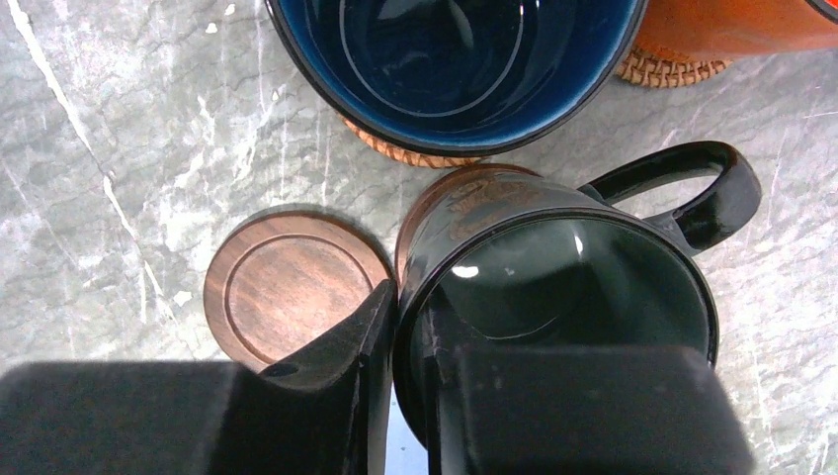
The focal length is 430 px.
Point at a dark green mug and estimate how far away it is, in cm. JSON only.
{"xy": [556, 271], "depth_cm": 16.7}
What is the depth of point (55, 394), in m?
0.032
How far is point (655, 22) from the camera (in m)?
0.151
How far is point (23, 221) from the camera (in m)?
0.189
